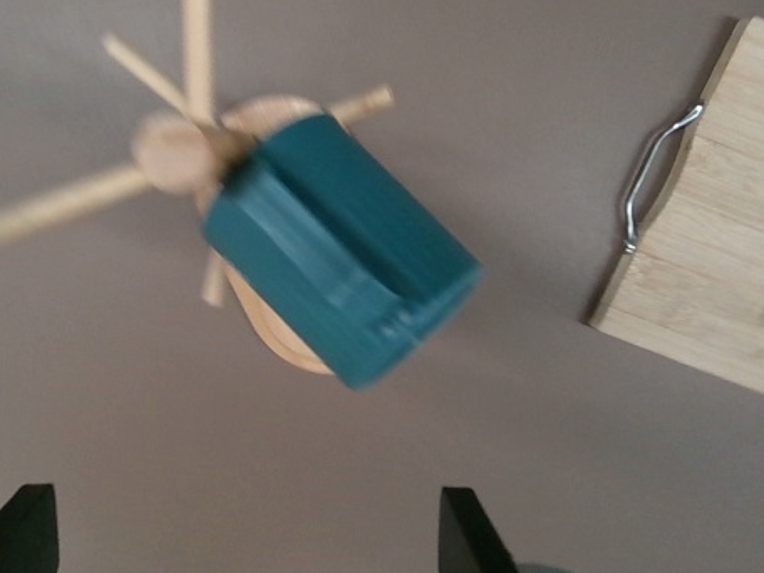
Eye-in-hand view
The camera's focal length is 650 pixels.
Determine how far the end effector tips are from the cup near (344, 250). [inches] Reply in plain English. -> About 4.1in.
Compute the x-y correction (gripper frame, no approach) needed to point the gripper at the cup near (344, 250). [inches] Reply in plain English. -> It's 1.2in to the right and 2.6in up.
